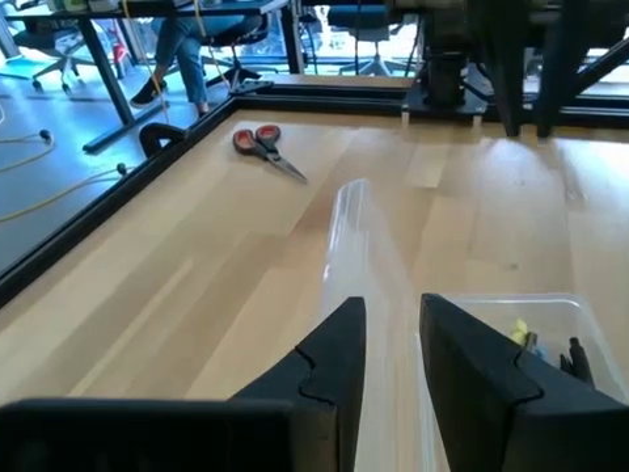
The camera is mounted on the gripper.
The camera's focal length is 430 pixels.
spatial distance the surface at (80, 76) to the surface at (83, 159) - 2.229 metres.
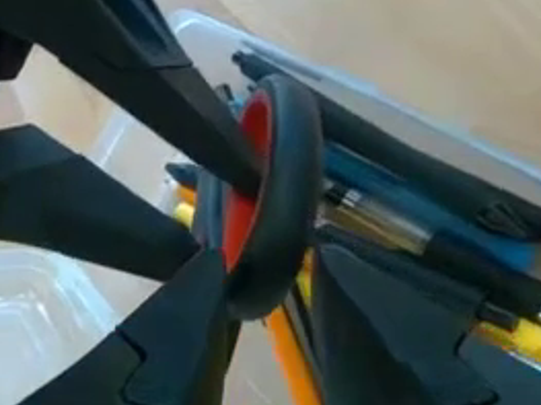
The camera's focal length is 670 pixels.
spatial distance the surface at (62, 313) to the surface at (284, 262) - 0.253 metres.
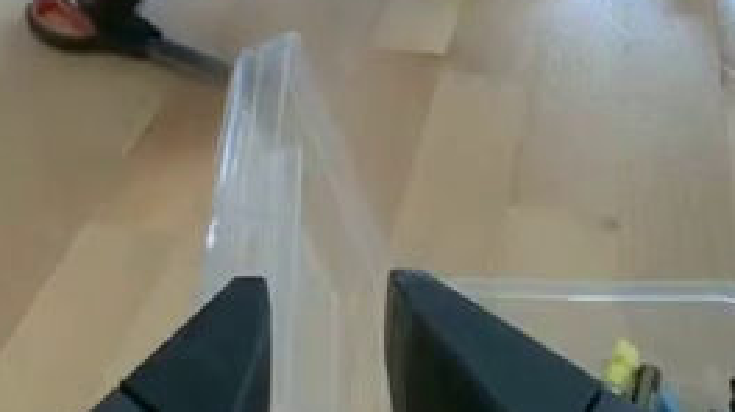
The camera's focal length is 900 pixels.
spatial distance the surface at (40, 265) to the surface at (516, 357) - 0.358 metres.
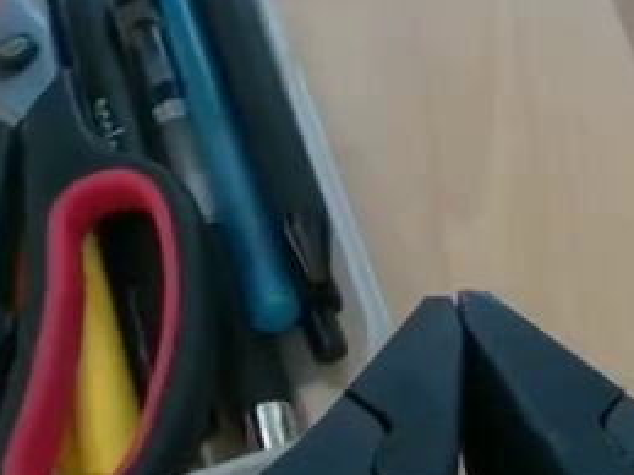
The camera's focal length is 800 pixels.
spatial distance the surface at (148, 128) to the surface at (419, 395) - 0.110 metres.
